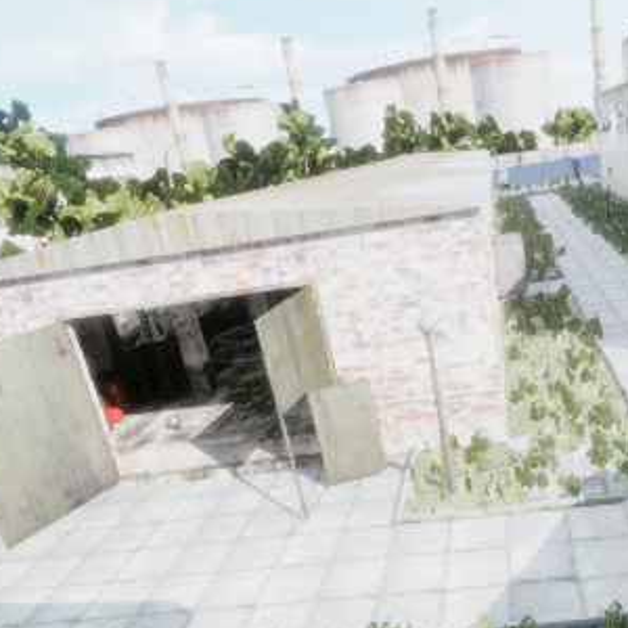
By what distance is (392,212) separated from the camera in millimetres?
13050

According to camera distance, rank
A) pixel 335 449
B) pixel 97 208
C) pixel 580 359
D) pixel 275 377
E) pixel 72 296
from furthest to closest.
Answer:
pixel 97 208, pixel 580 359, pixel 72 296, pixel 335 449, pixel 275 377

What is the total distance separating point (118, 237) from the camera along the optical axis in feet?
47.8

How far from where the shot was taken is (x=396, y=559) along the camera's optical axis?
415 inches

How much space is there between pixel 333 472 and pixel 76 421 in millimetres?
5942

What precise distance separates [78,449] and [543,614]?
10.9m

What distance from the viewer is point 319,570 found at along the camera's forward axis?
35.4ft

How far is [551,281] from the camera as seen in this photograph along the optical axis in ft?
91.5

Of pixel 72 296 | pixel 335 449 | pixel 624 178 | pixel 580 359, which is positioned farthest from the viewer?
pixel 624 178

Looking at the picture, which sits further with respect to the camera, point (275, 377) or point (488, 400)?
point (488, 400)

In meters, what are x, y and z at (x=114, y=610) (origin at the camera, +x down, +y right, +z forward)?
(4.88, -3.20, 11.19)

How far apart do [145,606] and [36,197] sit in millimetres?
21368

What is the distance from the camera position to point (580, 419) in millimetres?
13920

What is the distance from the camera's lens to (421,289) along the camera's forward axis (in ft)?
44.3

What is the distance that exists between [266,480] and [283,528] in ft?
7.67

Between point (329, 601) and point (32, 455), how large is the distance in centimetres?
776

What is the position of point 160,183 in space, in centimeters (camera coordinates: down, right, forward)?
(-634, -738, 3719)

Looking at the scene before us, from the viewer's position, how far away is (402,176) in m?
23.2

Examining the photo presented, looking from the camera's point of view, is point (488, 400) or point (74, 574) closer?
point (74, 574)

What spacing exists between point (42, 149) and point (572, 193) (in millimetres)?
45305

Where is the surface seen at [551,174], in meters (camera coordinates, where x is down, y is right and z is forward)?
(-15.74, 27.27, 75.30)

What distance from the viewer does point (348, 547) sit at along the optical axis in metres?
11.3

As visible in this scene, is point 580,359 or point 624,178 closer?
point 580,359
